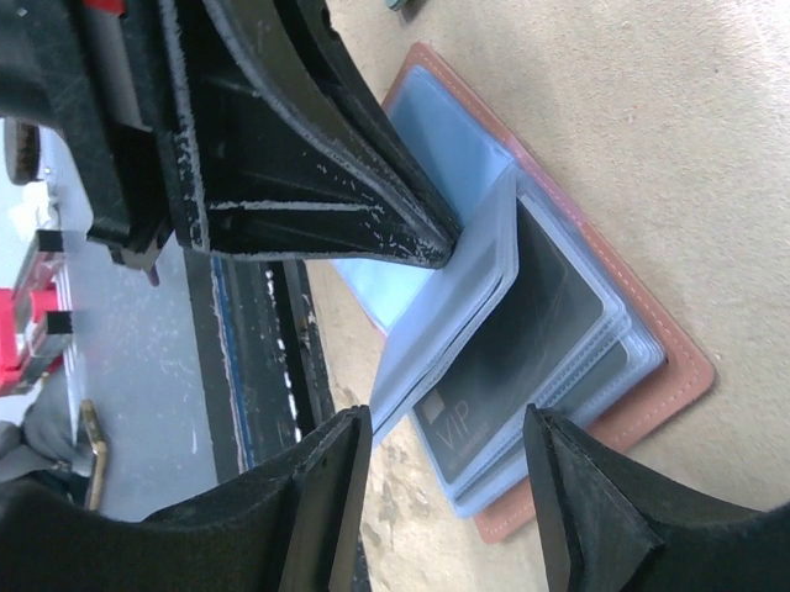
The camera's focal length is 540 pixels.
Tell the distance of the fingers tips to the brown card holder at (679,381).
6.3 centimetres
